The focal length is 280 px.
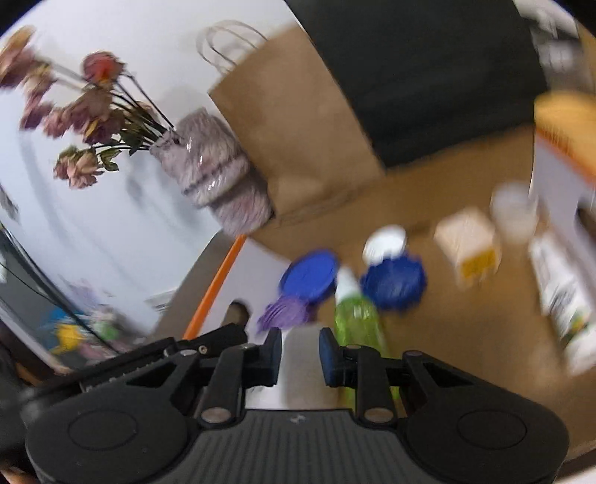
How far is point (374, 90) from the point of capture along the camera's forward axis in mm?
261

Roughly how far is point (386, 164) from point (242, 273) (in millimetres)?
222

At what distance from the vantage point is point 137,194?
0.657m

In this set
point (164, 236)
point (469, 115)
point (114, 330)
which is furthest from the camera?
point (114, 330)

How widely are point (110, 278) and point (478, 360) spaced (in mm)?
1427

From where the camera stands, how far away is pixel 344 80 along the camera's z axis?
10.41 inches

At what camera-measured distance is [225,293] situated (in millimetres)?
255

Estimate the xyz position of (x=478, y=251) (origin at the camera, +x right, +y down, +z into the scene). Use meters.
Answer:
(0.125, -0.012, 0.164)

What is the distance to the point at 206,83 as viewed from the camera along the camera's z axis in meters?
0.394

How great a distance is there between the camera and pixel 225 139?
421mm

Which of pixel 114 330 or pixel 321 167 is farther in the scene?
pixel 114 330

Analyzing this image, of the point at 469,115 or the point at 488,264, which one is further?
the point at 469,115

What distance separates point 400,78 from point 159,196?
24.69 inches

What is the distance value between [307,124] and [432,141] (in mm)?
171

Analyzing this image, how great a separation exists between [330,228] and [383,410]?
0.761 feet

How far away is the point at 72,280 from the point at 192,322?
187.4 centimetres

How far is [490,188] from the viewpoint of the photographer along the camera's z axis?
200mm

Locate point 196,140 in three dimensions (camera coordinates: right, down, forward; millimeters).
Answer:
(-162, -202, 382)

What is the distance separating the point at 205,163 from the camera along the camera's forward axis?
1.315 ft

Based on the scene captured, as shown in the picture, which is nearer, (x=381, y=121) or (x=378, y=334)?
(x=378, y=334)

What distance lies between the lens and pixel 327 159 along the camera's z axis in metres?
0.373

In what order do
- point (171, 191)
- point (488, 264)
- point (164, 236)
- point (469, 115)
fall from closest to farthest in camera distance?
1. point (488, 264)
2. point (469, 115)
3. point (171, 191)
4. point (164, 236)

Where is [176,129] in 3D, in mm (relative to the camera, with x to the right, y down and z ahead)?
(-191, -215, 360)
